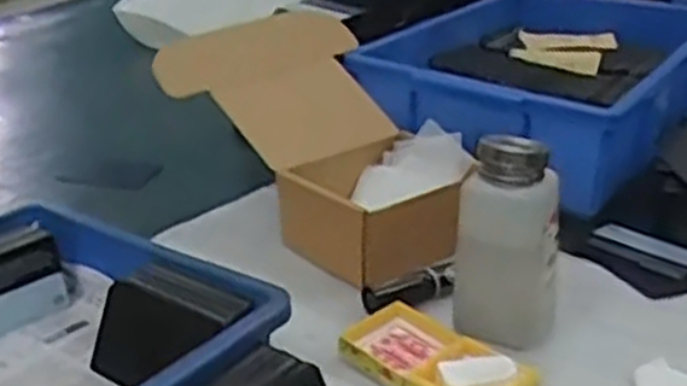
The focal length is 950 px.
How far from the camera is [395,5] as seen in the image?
43.41 inches

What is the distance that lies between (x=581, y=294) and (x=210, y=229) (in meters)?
0.278

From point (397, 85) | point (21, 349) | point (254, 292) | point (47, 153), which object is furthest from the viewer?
point (47, 153)

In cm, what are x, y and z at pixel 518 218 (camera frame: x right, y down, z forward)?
(10.3, 1.5, 56.6)

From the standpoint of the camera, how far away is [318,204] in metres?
0.659

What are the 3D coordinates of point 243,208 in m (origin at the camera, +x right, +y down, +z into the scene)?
(-0.079, 0.012, 0.753)

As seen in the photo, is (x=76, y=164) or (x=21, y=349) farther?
(x=76, y=164)

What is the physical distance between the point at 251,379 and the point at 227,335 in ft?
0.090

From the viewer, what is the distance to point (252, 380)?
48.1cm

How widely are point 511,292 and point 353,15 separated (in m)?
0.450

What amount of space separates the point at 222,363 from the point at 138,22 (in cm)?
78.4

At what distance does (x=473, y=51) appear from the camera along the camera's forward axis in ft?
3.296

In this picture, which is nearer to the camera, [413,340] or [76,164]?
[413,340]

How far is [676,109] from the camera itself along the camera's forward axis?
901mm

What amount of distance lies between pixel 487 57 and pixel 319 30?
10.31 inches

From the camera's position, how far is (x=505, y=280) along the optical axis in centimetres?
57.7

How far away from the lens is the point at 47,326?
615 mm

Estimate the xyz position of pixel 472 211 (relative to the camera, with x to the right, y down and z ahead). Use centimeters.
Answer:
(7.5, 1.1, 56.3)

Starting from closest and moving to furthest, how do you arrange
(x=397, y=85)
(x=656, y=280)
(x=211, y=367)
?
(x=211, y=367)
(x=656, y=280)
(x=397, y=85)

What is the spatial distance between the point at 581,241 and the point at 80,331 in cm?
37.1

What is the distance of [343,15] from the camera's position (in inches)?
37.49

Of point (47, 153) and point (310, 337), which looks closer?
point (310, 337)

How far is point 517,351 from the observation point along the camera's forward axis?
59.2 cm
